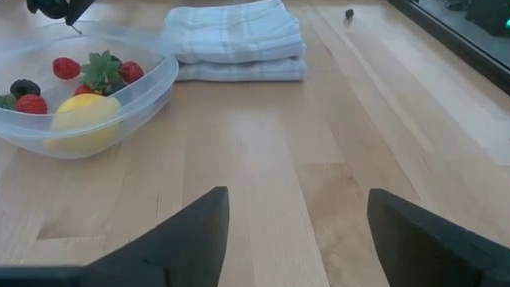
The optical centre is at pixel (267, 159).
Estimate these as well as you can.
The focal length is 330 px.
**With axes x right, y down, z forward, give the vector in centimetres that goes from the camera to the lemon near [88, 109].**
(-13.4, -3.6, 24.4)

